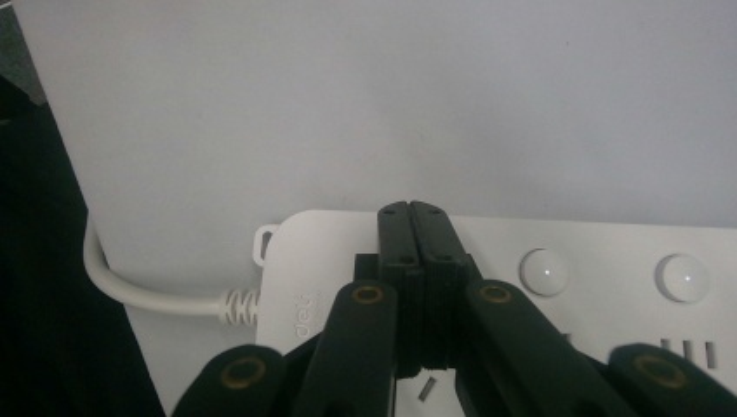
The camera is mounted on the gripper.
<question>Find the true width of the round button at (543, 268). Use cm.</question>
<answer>1.4 cm</answer>
